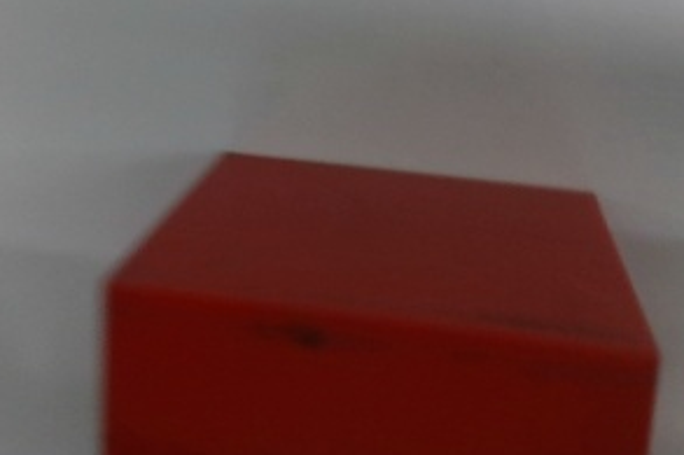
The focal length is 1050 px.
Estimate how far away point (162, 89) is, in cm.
15.0
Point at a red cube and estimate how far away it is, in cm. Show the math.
Location: (377, 332)
Endpoints: (106, 324), (647, 324)
Size in pixels = 647 - 106 = 541 px
Actual size ≈ 6.0 cm
Depth = focal length * actual size / size in pixels = 1050 * 6.0 / 541 = 11.6 cm
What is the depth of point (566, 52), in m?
0.14
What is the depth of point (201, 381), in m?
0.11
